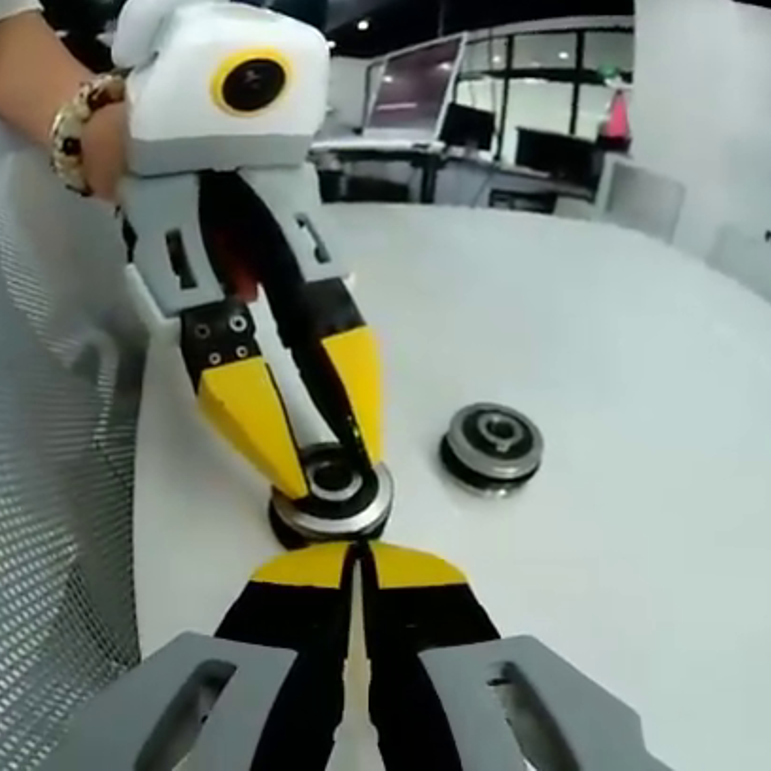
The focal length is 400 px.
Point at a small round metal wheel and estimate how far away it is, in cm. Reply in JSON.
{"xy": [346, 507], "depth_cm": 12.0}
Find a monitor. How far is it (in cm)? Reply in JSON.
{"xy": [411, 104], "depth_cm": 71.5}
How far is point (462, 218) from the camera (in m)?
0.62
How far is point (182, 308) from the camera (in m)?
0.12
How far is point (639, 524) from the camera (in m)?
0.13
